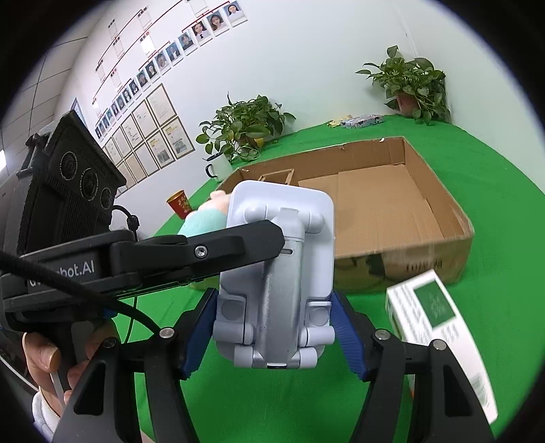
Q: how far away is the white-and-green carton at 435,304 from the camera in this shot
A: I'd estimate 5.7 inches.
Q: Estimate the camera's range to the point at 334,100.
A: It's roughly 38.3 inches from the lens.
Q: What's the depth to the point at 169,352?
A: Close to 2.5 inches.
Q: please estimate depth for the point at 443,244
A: Roughly 5.9 inches.
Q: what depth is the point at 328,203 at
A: About 4.9 inches from the camera.
